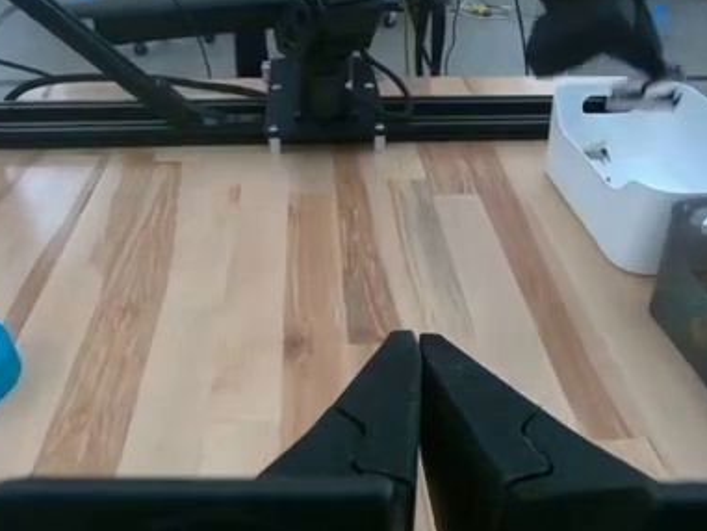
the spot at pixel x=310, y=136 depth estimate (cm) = 60.9
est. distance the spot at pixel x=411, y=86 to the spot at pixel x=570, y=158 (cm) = 27.2
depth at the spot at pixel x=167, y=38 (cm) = 82.8
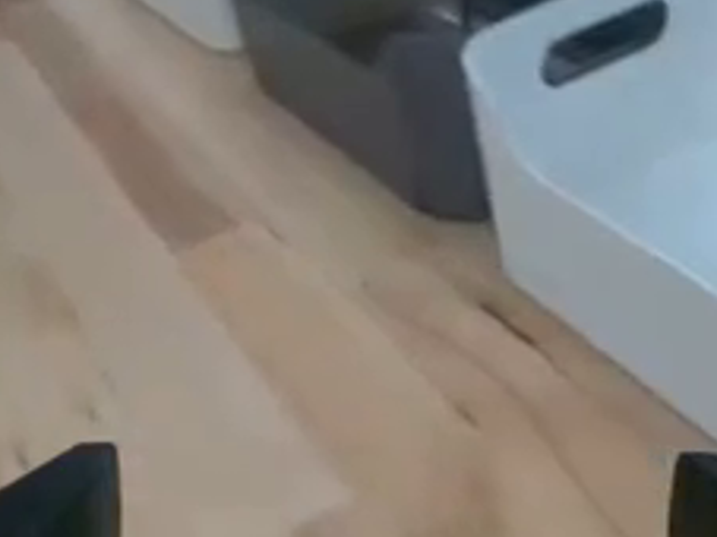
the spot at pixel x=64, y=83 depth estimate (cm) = 54.4
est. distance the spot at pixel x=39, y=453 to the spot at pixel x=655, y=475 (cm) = 19.1
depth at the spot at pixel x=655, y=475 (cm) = 29.3
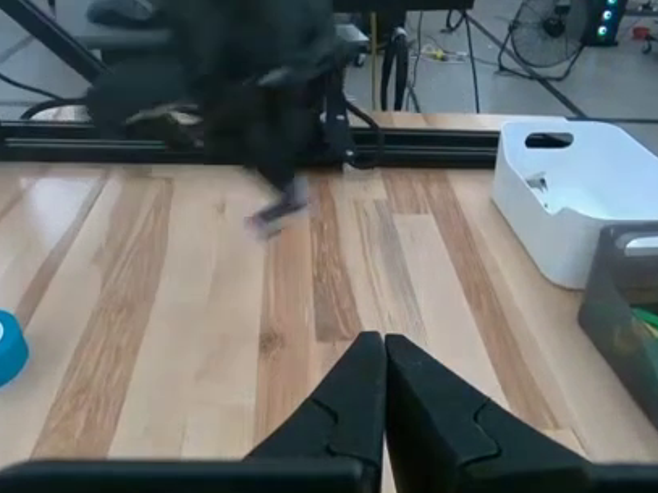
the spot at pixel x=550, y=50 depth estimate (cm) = 360.6
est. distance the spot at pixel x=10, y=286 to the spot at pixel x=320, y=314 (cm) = 25.8
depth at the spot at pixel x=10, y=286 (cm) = 43.6
